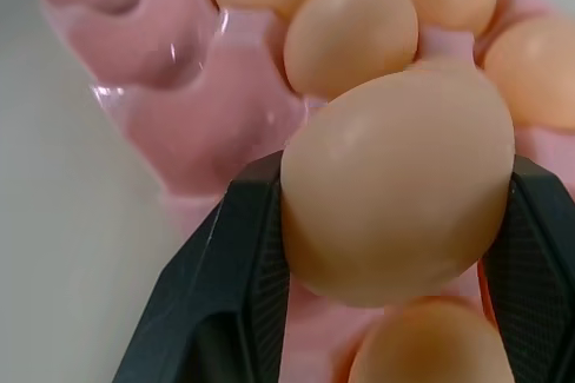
Seen from the camera, the egg lies at a depth of 3 inches.
